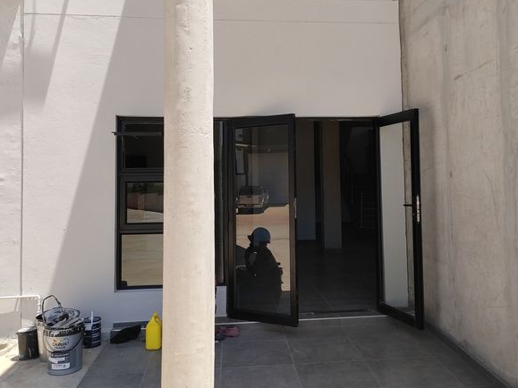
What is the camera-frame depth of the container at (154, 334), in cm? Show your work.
Opposite edges: (154, 313), (154, 350)
True size across the view ~ 34.2 cm
Size in pixels = 350 - 313 = 37 px
Focal length ~ 520 px
Depth = focal length * true size / size in pixels = 520 * 34.2 / 37 = 480.6 cm
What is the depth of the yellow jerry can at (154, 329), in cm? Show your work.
Opposite edges: (153, 313), (153, 350)
True size across the view ~ 34.1 cm
Size in pixels = 350 - 313 = 37 px
Depth = focal length * true size / size in pixels = 520 * 34.1 / 37 = 479.2 cm
